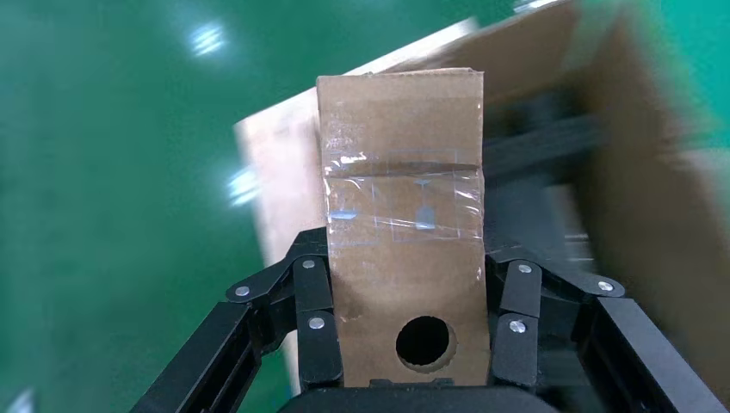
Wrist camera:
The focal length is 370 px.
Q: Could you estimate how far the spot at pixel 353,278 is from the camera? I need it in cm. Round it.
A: 13 cm.
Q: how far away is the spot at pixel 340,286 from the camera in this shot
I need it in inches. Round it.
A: 5 in.
